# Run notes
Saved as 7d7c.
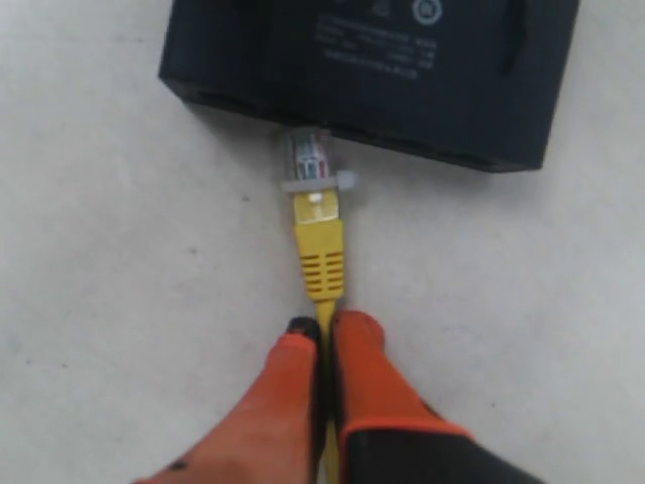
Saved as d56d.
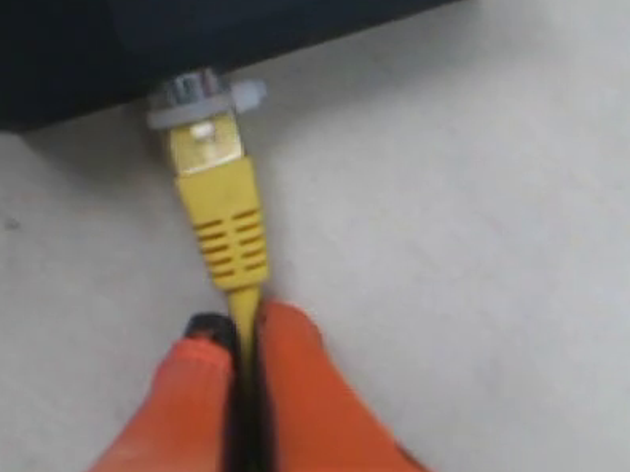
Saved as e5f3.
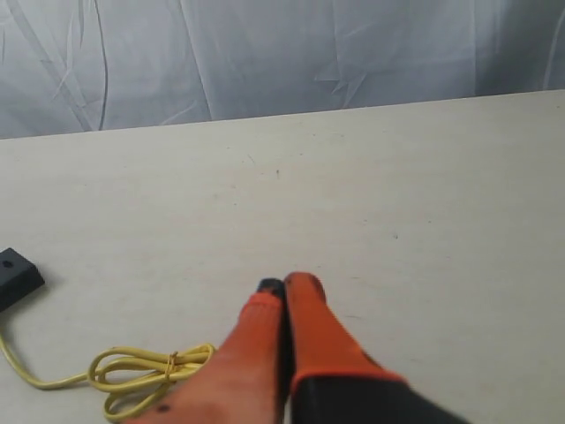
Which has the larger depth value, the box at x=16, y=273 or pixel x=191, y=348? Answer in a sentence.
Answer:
Of the pair the box at x=16, y=273 and pixel x=191, y=348, the one farther out is the box at x=16, y=273.
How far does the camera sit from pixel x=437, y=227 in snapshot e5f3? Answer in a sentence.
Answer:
Measured from the camera, pixel x=437, y=227 in snapshot e5f3 is 41.8 cm away.
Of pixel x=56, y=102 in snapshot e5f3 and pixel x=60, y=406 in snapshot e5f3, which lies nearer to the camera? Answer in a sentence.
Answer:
Between pixel x=56, y=102 in snapshot e5f3 and pixel x=60, y=406 in snapshot e5f3, the one that comes first in depth is pixel x=60, y=406 in snapshot e5f3.
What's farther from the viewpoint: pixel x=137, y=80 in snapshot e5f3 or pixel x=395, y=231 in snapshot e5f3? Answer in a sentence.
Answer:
Of pixel x=137, y=80 in snapshot e5f3 and pixel x=395, y=231 in snapshot e5f3, the more remote from the camera is pixel x=137, y=80 in snapshot e5f3.
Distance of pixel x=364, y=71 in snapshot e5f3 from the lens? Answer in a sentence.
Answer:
Pixel x=364, y=71 in snapshot e5f3 sits 74.6 cm from the camera.
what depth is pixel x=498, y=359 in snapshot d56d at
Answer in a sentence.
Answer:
The range from the camera to pixel x=498, y=359 in snapshot d56d is 14.6 cm.
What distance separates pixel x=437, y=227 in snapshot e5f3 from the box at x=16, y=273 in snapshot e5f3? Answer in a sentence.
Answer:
From pixel x=437, y=227 in snapshot e5f3 to the box at x=16, y=273 in snapshot e5f3 it is 39.0 cm.
